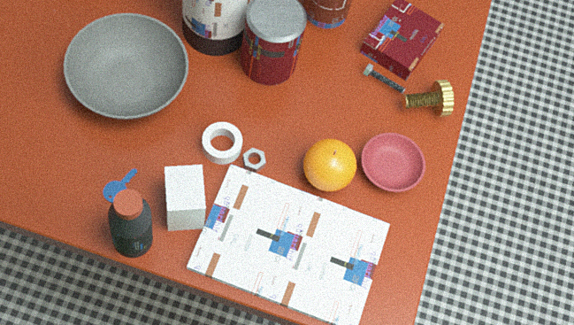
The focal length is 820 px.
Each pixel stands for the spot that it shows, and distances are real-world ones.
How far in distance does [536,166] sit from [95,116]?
1.262m

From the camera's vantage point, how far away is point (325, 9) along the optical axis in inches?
42.56

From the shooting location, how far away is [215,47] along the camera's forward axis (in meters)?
1.067

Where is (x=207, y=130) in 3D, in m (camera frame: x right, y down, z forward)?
(-0.099, -0.039, 1.017)

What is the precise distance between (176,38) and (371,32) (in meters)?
0.261

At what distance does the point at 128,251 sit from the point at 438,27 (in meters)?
0.510

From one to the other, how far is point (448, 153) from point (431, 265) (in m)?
0.810

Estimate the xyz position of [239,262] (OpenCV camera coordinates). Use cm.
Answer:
(-5.6, 11.6, 96.0)

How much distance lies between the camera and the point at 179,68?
1.039 meters

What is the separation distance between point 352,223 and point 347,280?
7.2 centimetres

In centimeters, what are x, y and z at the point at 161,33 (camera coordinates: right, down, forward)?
(-16.1, -16.6, 105.0)

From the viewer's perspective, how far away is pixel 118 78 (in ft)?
3.444

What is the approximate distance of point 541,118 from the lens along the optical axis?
2031mm

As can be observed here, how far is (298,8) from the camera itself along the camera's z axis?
1000 millimetres

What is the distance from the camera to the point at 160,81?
3.457 ft

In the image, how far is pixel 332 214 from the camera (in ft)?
3.281

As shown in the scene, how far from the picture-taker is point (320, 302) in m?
0.952
